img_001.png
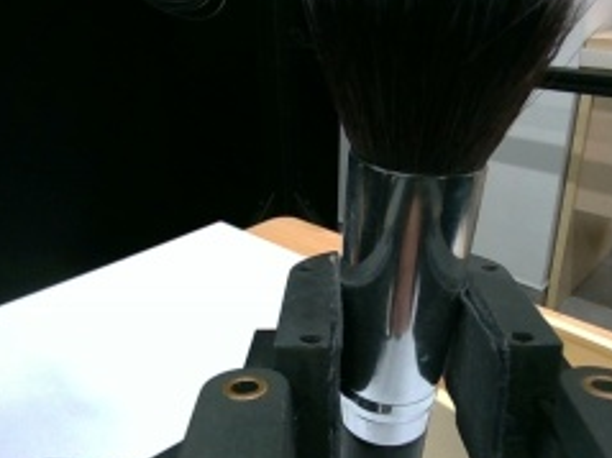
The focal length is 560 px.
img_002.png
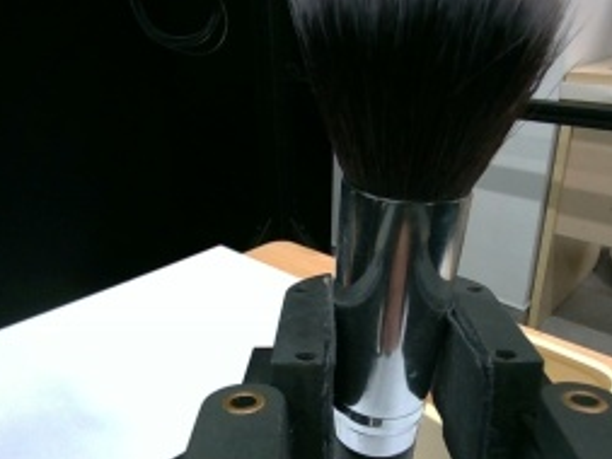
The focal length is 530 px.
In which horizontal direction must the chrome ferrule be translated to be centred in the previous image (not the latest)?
left
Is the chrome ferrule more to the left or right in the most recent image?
right
